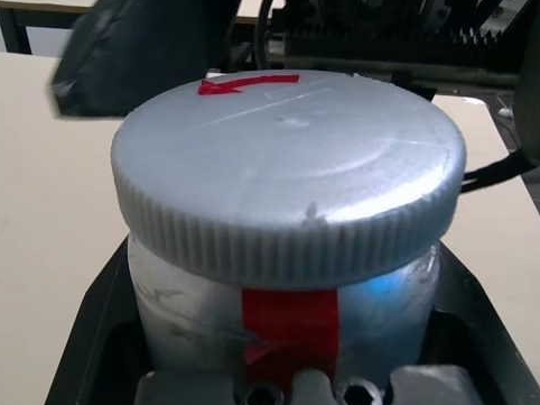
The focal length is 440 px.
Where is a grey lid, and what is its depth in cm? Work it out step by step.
Location: (318, 182)
Endpoints: (115, 180), (461, 180)
Apparent span = 461 - 115 = 346 px
Physical span ~ 5.4 cm
Depth = focal length * physical span / apparent span = 440 * 5.4 / 346 = 6.9 cm
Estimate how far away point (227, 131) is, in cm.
8.0
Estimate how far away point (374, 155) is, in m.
0.071
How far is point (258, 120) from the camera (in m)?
0.083
